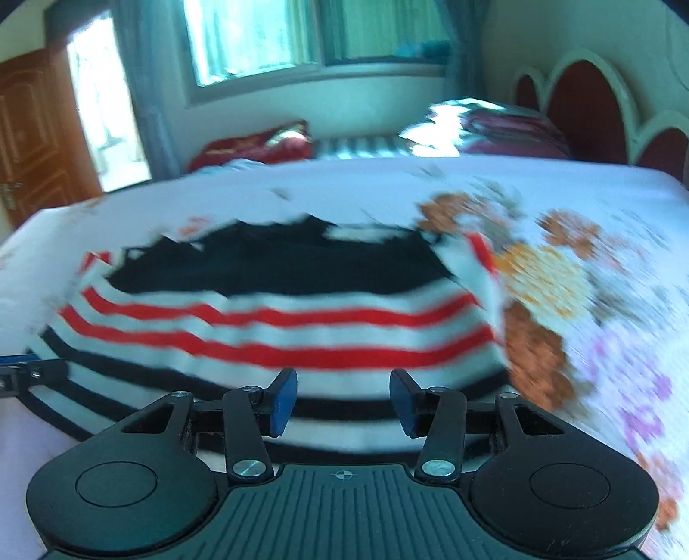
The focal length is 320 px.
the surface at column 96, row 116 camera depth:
2598 mm.
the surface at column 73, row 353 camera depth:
225 mm.
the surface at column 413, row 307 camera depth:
236 mm.
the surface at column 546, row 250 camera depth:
297 mm.
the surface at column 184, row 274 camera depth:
299 mm.
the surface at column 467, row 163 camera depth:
487 mm.
